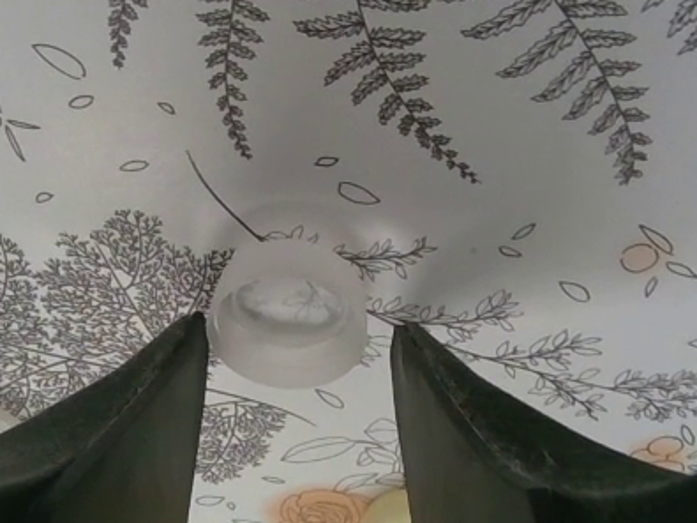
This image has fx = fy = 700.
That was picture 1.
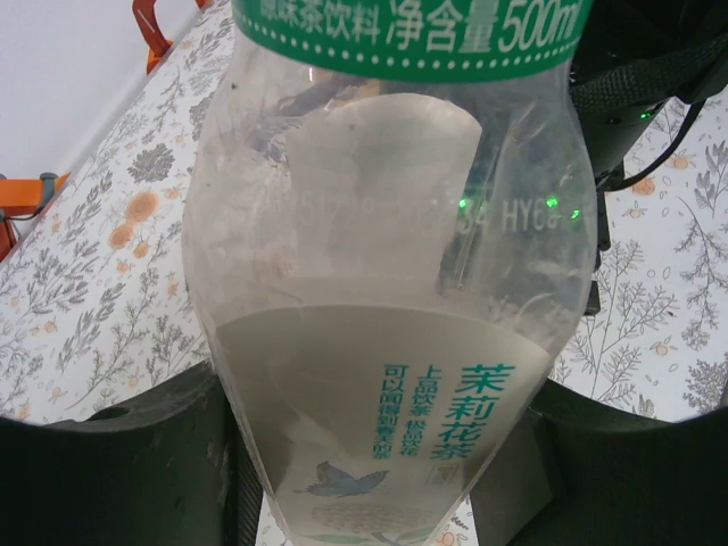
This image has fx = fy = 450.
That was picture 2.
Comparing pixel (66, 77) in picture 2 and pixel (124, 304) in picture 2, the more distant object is pixel (66, 77) in picture 2.
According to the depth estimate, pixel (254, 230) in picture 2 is 6.4 centimeters from the camera.
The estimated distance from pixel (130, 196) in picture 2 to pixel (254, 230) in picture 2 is 53.7 centimeters.
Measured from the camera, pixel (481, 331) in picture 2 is 6.4 centimeters away.
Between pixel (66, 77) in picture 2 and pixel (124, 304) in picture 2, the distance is 31.5 centimeters.
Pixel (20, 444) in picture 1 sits 7.8 centimeters from the camera.
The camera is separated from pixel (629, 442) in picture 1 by 17.9 centimeters.
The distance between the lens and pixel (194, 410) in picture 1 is 13.2 centimeters.
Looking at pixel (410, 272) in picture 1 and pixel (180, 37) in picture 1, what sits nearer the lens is pixel (180, 37) in picture 1.
